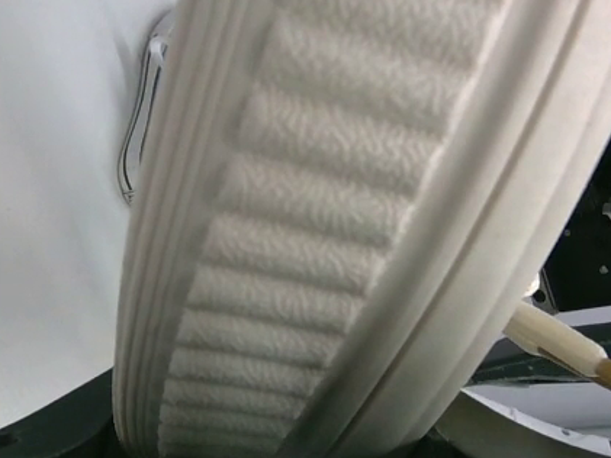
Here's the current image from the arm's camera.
Operator: What's the distance to pixel (417, 428) from the camera position?
Robot: 3.1 inches
Operator: For the log: distance between pixel (144, 371) and pixel (417, 428)?
Robot: 1.5 inches
Operator: Measured from the camera, is pixel (22, 236) farther than pixel (144, 371)?
Robot: Yes
Operator: What's the range from the camera to pixel (579, 171)?
Robot: 2.5 inches
Operator: Check whether pixel (158, 205) lies at a greater depth than pixel (70, 134).
Robot: No
